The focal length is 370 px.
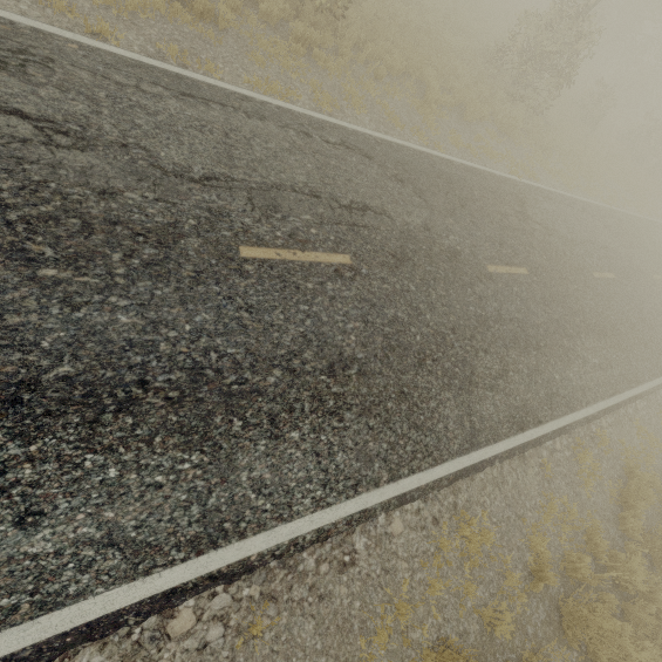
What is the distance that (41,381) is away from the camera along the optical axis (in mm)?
3535

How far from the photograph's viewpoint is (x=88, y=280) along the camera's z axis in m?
4.06

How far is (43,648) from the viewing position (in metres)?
3.05

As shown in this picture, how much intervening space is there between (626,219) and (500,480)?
16.8 m

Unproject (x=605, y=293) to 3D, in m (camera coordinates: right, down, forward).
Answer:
(8.66, -1.21, 12.09)

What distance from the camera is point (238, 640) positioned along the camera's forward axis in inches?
152

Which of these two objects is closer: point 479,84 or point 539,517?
point 539,517

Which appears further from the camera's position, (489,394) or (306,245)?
(489,394)

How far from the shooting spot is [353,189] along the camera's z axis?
7282 mm

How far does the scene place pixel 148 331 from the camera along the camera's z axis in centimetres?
422

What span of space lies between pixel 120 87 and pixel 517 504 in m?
9.28

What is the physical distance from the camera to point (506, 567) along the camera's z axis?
6.03m

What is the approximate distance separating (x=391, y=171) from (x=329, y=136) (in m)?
1.62

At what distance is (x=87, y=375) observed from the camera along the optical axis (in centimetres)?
375

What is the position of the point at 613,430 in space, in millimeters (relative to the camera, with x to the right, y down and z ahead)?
(6941, 2435, 9540)

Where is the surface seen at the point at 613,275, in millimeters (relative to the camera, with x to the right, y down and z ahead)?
(9695, -1920, 13122)

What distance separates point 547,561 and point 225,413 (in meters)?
6.00

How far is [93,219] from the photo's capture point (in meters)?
4.33

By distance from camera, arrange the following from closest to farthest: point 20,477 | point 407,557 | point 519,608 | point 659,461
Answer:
point 20,477 → point 407,557 → point 519,608 → point 659,461

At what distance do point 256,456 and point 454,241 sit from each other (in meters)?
6.47

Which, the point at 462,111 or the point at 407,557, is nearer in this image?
the point at 407,557

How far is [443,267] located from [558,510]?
200 inches

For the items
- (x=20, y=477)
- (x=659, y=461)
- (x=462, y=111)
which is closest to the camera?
(x=20, y=477)
